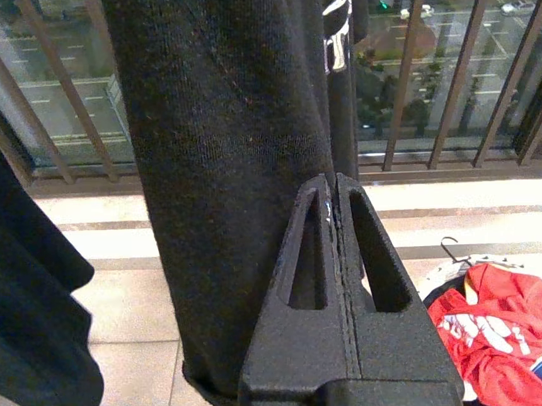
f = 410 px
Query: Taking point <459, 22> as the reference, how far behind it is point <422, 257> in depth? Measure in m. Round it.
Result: 0.42
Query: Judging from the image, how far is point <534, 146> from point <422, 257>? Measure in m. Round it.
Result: 0.44
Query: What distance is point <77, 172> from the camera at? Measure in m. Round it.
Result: 1.19
